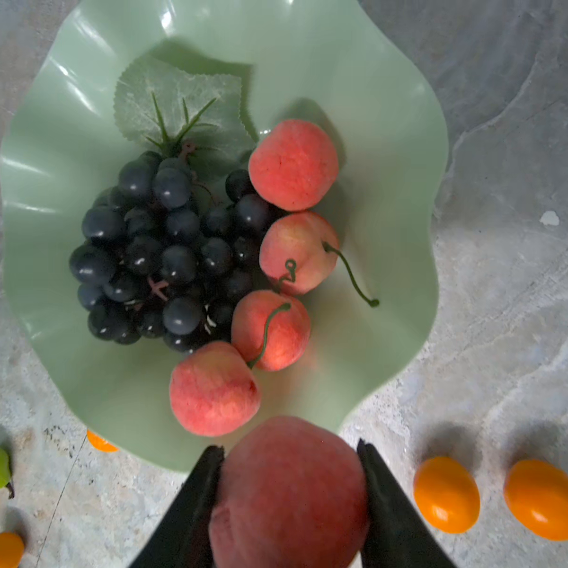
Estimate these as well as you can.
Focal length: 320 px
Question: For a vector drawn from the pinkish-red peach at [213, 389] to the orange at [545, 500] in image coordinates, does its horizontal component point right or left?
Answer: Right.

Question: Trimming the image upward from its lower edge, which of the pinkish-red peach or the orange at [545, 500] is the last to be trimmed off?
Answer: The pinkish-red peach.

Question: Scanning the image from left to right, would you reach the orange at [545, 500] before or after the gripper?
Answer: After.

